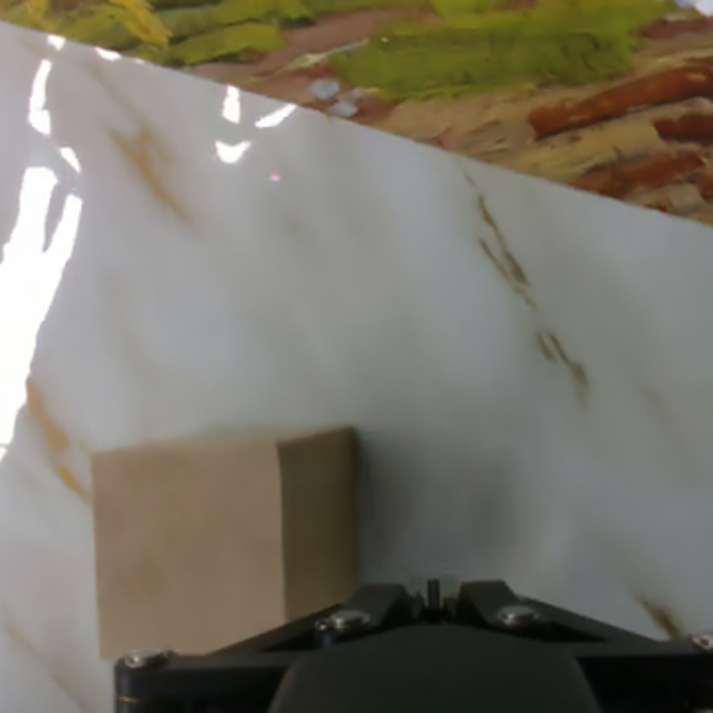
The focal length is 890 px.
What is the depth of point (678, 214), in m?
0.280
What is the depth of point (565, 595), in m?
0.287
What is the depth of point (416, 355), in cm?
29.9
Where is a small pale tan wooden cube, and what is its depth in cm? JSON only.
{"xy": [220, 539], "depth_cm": 25.5}
